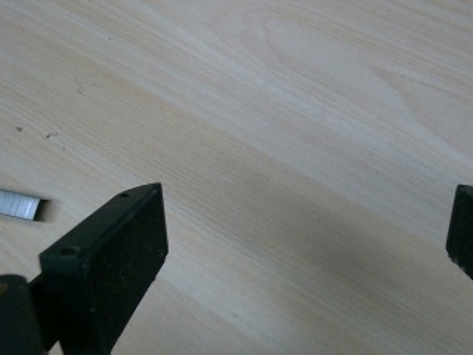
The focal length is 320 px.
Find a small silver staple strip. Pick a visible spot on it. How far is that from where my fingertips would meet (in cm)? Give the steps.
Where the fingertips would meet: at (304, 196), depth: about 11.2 cm
Small silver staple strip: at (11, 203), depth: about 17.0 cm
Forward = object depth - fingertip depth = 17.0 - 11.2 = 5.8 cm
Right of the fingertips: about -15.2 cm
Down from the fingertips: about 0.7 cm
Straight-line distance = sqrt(forward^2 + right^2 + down^2) = sqrt(5.8^2 + (-15.2)^2 + 0.7^2) = 16.3 cm
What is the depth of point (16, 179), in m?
0.18
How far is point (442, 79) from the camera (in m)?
0.17
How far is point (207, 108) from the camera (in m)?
0.18
